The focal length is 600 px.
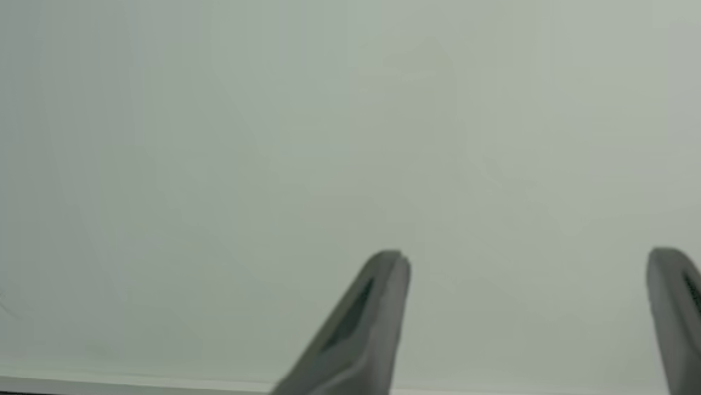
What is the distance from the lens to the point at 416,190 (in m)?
0.651

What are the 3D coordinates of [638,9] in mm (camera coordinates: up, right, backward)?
(194, 285, -552)

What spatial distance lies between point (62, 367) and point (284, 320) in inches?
10.18

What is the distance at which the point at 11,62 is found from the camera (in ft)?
2.074

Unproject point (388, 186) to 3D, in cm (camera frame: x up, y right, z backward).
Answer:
(1.2, 4.1, -65.1)

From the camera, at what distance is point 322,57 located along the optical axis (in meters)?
0.604

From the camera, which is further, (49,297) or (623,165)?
(49,297)

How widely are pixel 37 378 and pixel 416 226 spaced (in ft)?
1.527

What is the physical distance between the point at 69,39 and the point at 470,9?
36.8 centimetres

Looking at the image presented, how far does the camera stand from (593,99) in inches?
23.32

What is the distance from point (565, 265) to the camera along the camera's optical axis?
2.216ft

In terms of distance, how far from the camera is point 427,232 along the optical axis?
2.201ft

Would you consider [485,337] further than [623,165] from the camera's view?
Yes

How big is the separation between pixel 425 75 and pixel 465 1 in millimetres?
82

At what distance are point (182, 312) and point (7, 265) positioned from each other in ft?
0.582

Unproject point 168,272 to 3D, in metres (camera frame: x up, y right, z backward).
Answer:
(-0.083, -0.191, -0.711)

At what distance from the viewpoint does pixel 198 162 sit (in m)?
0.656

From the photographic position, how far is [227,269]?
2.310 feet

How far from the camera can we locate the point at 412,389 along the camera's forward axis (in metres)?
0.763

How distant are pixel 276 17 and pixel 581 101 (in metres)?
0.312

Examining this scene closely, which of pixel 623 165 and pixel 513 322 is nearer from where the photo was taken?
pixel 623 165
